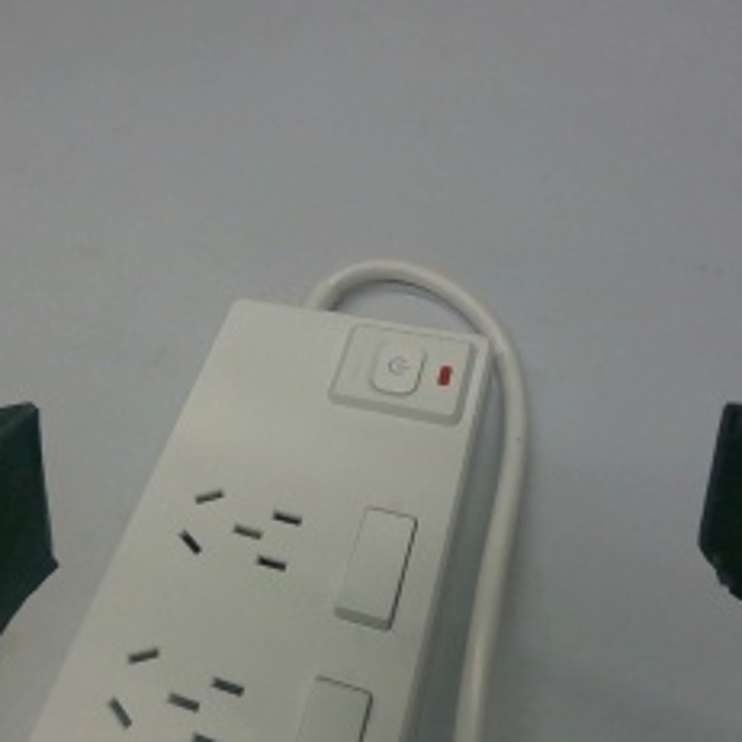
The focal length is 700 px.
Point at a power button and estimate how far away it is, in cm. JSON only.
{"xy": [396, 377], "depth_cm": 20.2}
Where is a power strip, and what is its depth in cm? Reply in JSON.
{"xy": [245, 666], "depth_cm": 16.7}
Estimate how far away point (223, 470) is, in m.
0.197
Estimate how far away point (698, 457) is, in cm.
20.2
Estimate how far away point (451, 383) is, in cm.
19.9
